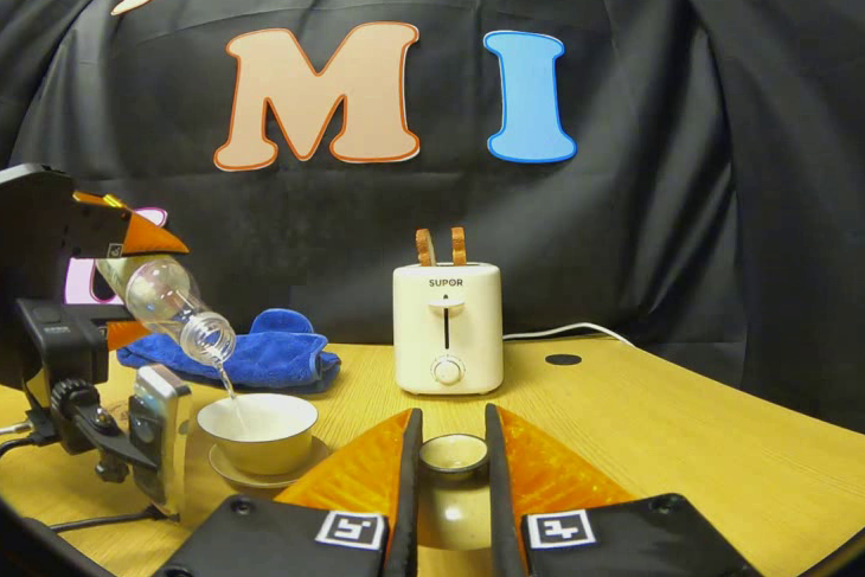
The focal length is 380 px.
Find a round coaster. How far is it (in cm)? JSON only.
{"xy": [266, 482], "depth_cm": 19.2}
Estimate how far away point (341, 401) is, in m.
0.403
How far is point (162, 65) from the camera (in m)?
0.553
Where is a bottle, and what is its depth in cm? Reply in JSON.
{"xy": [151, 293], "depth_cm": 20.7}
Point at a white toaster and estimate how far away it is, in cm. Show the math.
Position in the image: (444, 295)
Edges: (393, 328), (501, 328)
Span in pixels = 501 - 393 = 108 px
Actual span ~ 12.5 cm
Distance = focal length * actual span / span in pixels = 380 * 12.5 / 108 = 44.0 cm
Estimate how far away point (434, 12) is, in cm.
60.8
